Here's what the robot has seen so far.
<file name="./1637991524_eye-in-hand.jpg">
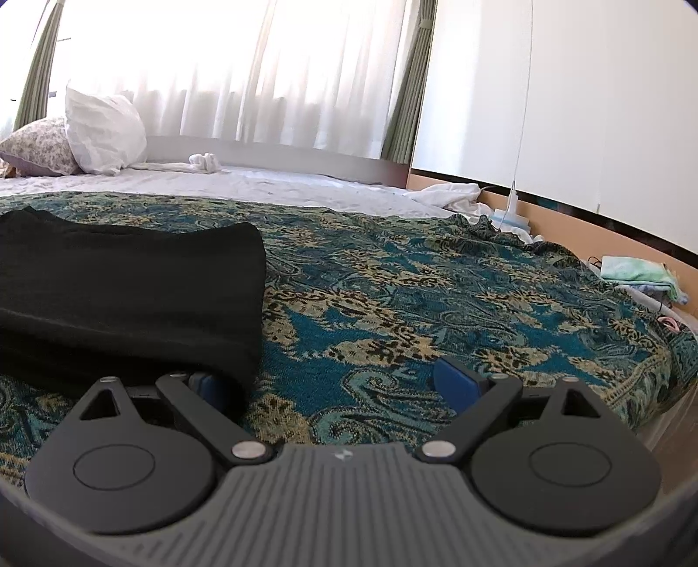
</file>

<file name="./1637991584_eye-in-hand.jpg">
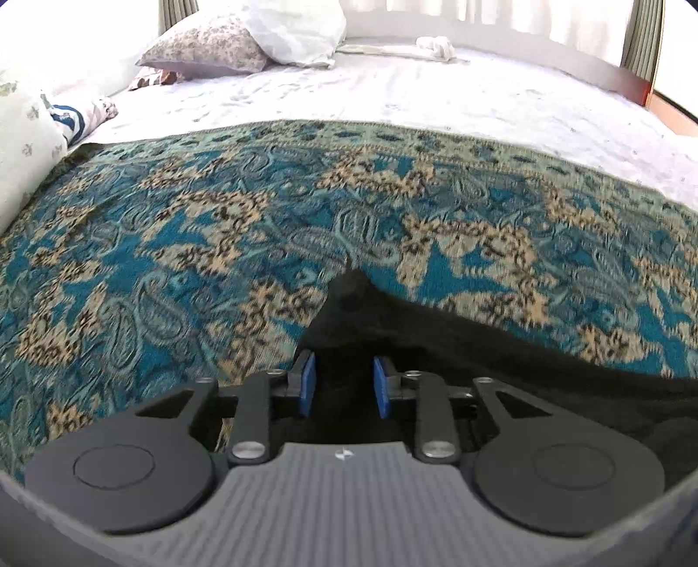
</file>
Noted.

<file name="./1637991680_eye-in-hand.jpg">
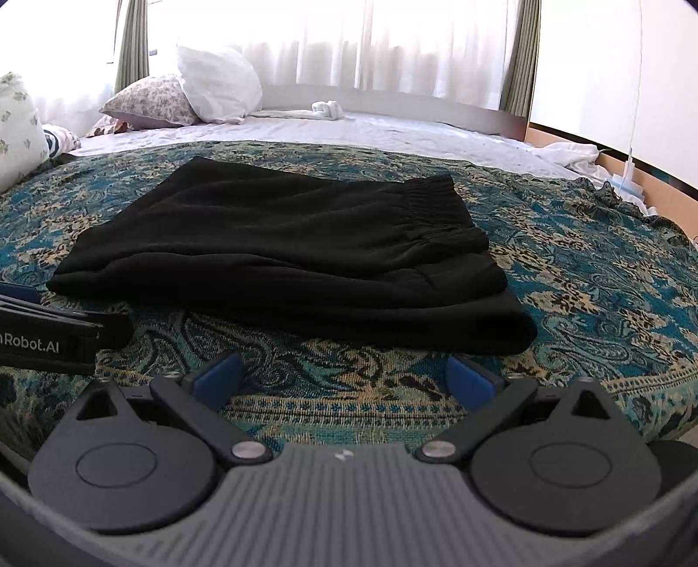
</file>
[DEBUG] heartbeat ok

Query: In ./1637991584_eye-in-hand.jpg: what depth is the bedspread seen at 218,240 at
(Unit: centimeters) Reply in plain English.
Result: That's 25.4 cm.
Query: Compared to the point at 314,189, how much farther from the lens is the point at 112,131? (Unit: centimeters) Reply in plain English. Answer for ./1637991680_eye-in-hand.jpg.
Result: Roughly 78.4 cm.
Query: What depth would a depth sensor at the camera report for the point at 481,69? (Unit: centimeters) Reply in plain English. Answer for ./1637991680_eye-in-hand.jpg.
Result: That's 143.9 cm.
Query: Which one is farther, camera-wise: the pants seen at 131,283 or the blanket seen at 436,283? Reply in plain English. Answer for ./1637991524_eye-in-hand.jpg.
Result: The blanket, it's more distant.
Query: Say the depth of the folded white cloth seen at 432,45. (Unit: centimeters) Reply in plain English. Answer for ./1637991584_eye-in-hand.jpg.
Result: Its depth is about 81.7 cm.
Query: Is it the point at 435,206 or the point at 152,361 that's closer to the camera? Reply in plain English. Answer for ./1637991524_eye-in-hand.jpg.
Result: The point at 152,361 is nearer.
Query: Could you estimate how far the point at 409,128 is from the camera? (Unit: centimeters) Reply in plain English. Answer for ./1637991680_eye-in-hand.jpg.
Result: 113.3 cm from the camera.
